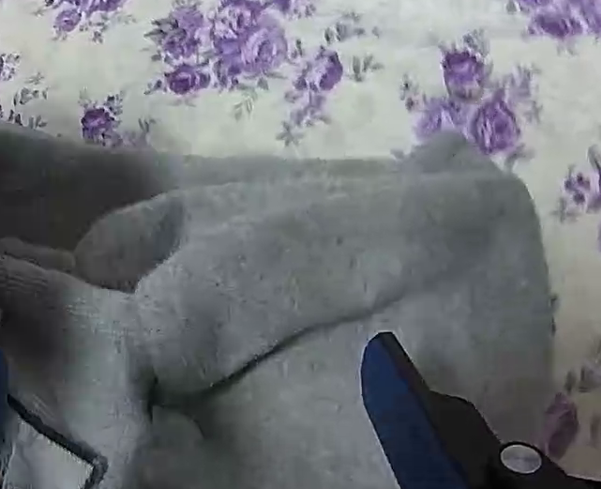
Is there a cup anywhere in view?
No, there is no cup in view.
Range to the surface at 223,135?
~22.4 cm
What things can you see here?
Grey folded fabric, floral cloth, blue and black gripper parts
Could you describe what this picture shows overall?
A soft grey piece of fabric, which looks like a folded garment, lies on a cream surface patterned with purple flowers. A blue and black gripper finger reaches in from the bottom right, and another dark piece shows at the lower left edge.
